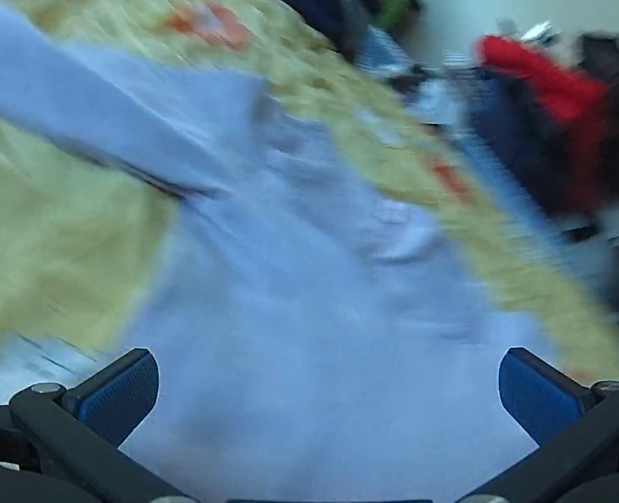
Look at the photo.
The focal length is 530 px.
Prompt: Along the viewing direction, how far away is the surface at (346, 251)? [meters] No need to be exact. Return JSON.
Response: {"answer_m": 0.36}

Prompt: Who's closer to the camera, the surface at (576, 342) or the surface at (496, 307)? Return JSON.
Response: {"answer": "surface at (496, 307)"}

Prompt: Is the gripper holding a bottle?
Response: No, it isn't.

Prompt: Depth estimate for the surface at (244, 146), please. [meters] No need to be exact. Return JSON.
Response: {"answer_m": 0.33}

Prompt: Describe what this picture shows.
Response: A blurry view past two gripper fingers of a pale bluish-lilac garment spread on a yellowish patterned cloth, with red and dark fabric piled in the background.

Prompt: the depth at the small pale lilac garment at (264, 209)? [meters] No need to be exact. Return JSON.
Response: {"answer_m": 0.31}

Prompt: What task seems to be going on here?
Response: Handling or folding clothes

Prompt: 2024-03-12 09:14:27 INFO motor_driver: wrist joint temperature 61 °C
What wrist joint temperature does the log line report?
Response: 61 °C

